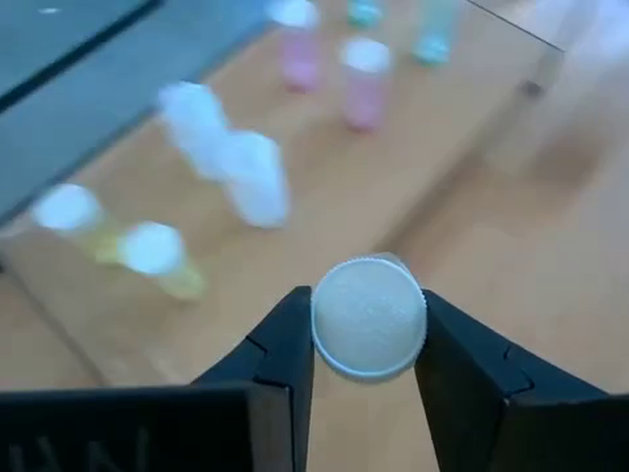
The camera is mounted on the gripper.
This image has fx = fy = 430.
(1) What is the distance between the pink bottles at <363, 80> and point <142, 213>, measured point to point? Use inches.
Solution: 6.7in
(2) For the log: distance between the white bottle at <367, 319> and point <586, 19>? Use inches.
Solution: 18.9in
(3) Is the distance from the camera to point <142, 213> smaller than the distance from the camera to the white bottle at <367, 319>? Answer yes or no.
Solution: No
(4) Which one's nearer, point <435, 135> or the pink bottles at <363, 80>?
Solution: The pink bottles at <363, 80>
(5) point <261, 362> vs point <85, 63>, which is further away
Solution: Point <85, 63>
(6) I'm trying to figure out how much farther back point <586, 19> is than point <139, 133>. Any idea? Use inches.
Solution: 3.9in
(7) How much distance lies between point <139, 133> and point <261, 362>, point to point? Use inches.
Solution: 11.5in
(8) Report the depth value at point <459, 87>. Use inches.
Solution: 12.7in
